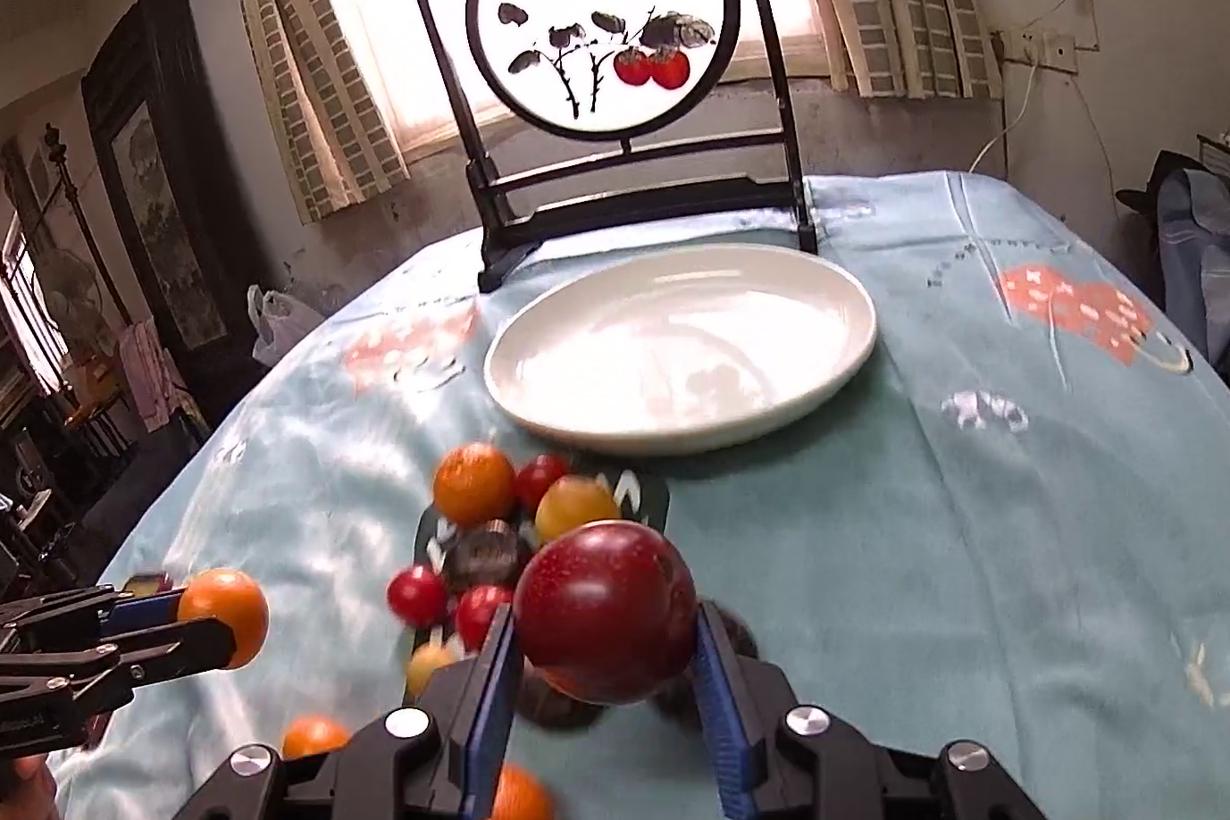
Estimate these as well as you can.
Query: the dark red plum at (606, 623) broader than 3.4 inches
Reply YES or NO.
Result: NO
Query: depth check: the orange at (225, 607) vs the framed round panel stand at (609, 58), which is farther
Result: the framed round panel stand
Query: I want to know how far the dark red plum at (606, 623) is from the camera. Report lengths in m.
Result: 0.097 metres
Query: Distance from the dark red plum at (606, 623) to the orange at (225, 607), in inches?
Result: 5.9 inches
